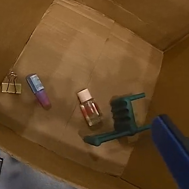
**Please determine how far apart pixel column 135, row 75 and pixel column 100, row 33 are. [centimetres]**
11 cm

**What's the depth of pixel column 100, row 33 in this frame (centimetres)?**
39 cm

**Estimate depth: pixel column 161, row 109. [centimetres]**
35 cm

